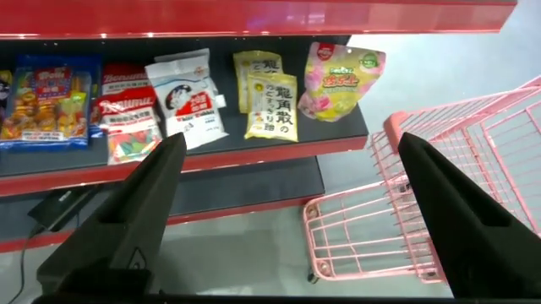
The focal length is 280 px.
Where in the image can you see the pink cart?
[401, 122]

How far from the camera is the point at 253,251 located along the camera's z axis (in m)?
1.06

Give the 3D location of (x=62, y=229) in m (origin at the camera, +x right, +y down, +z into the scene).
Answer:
(-0.680, 0.240, 0.901)

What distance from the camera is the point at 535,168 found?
146.6 centimetres

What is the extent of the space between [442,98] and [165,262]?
1702mm

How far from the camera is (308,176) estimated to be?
3.565 feet

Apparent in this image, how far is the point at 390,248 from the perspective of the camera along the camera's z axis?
3.655 feet

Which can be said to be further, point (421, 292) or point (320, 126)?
point (421, 292)

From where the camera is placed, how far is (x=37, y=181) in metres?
0.58

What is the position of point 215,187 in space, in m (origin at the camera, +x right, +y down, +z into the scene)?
(-0.196, 0.119, 1.021)

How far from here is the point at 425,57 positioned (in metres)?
1.72

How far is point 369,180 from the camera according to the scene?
48.75 inches

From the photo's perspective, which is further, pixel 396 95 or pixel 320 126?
pixel 396 95

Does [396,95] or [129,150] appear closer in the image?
[129,150]

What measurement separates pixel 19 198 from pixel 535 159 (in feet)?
7.70

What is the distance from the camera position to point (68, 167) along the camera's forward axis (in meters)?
0.58

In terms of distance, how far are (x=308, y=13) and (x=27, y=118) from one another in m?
0.62

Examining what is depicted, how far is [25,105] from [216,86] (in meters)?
0.41
